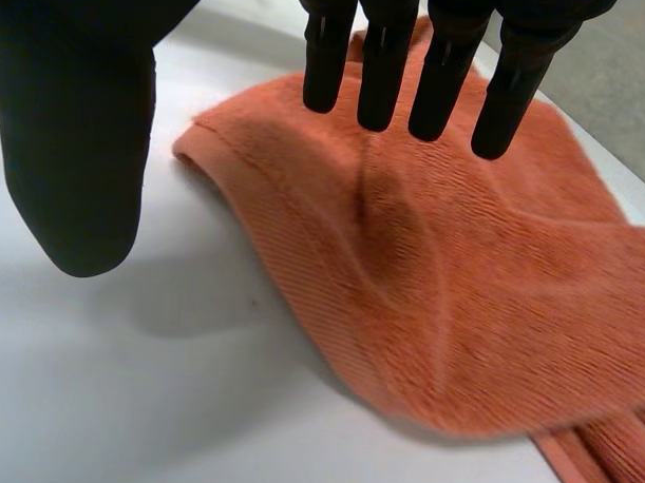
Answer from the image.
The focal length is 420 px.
Input: Depth of point (644, 171) from the viewer?
Output: 0.618 m
Input: Find the real distance, not the image one, between point (573, 99) and point (644, 171).
Output: 0.168 m
Input: Report the depth value at point (573, 99).
Output: 0.702 m
Input: Checking: how far is point (584, 98) from my camera right now?
Output: 0.687 m
Input: Measure how far point (622, 90) and point (620, 35) are from each other.
Output: 0.087 m
